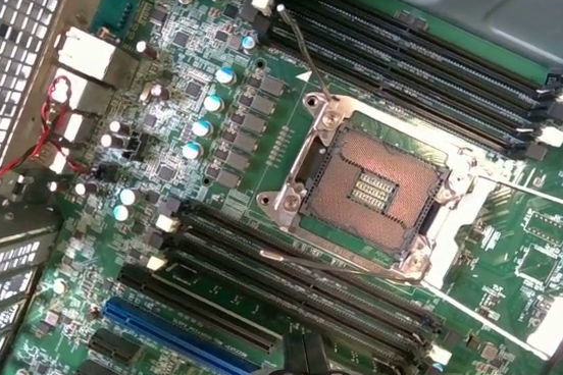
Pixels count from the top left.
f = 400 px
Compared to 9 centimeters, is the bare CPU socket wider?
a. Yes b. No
b
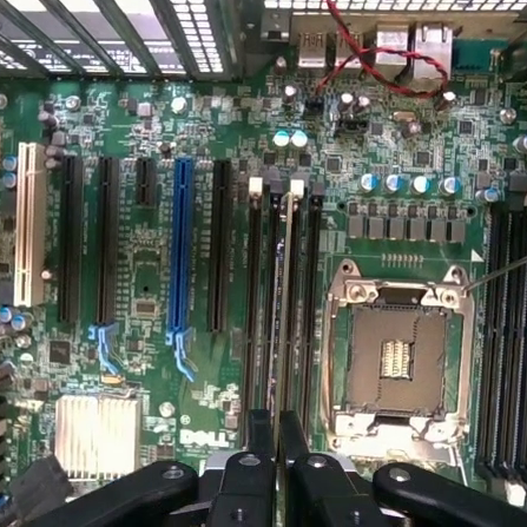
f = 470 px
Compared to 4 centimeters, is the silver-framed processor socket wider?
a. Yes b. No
a
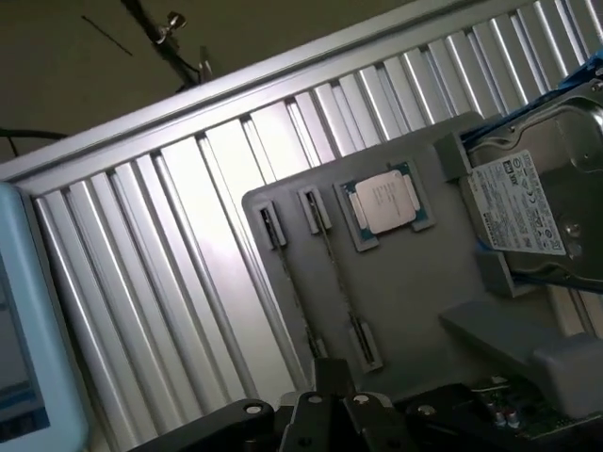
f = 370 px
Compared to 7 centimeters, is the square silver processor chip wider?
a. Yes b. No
b
